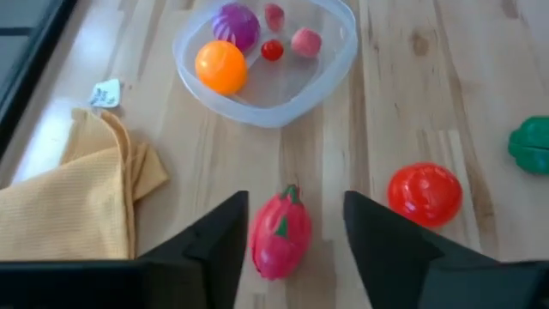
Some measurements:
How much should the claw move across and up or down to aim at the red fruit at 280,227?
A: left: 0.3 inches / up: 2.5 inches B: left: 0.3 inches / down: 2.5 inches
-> B
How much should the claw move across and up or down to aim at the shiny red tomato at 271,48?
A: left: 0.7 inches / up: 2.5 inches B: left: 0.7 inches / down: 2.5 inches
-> A
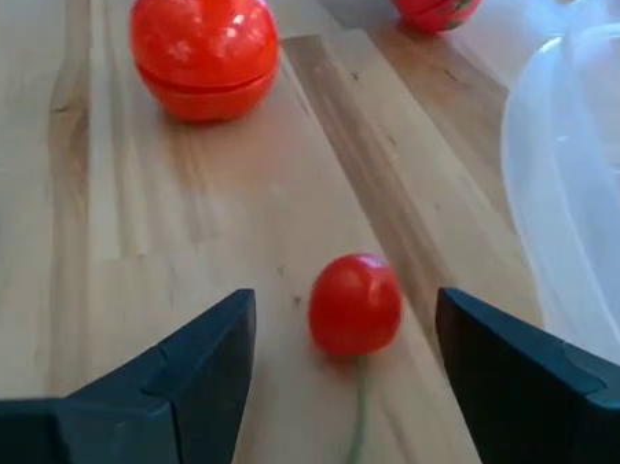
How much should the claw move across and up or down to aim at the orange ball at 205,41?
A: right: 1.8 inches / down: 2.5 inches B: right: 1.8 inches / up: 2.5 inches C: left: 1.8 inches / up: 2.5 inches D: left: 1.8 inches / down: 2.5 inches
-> C
